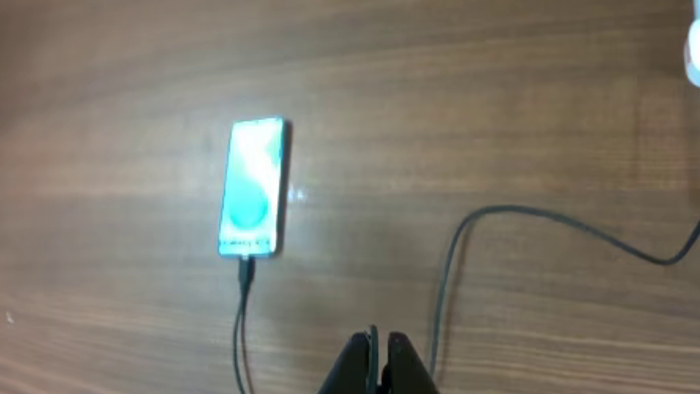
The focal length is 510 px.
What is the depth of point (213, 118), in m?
0.591
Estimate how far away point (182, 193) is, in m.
0.576
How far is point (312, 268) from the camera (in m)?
0.494
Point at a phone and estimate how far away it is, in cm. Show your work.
Location: (260, 137)
Edges: (247, 256), (260, 120)
Span in pixels = √((260 - 247)² + (256 - 120)²) = 137 px
True span ≈ 14.7 cm
Depth = focal length · true span / span in pixels = 510 · 14.7 / 137 = 54.7 cm
